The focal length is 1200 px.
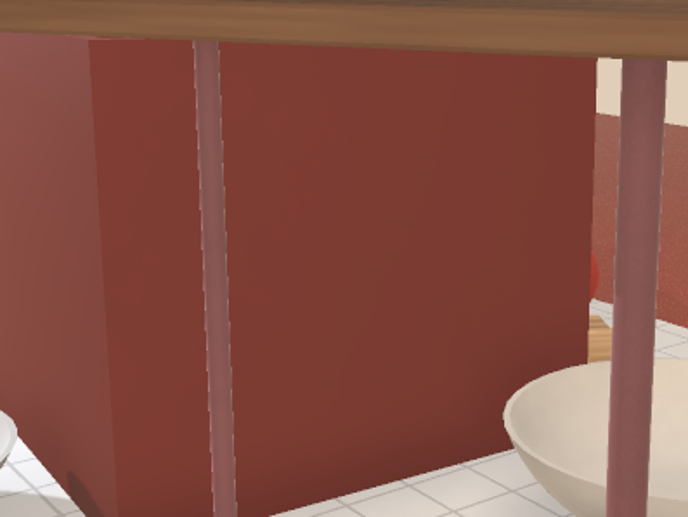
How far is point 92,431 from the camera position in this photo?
55.0 cm

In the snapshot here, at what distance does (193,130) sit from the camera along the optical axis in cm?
51.2

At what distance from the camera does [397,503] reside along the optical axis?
57.7 centimetres

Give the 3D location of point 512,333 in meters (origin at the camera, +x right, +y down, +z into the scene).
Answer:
(0.087, 0.039, 0.618)

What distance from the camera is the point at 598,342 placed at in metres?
0.718

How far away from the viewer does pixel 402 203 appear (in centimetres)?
56.9

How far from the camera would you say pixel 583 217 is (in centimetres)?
62.5

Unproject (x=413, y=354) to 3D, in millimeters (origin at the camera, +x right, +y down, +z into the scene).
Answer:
(34, 47, 590)

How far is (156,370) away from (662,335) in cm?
41.7

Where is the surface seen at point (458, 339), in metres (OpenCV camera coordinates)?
(0.057, 0.041, 0.601)

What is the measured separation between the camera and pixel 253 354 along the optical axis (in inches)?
21.57

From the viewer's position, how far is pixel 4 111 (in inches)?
24.10

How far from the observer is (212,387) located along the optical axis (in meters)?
0.462
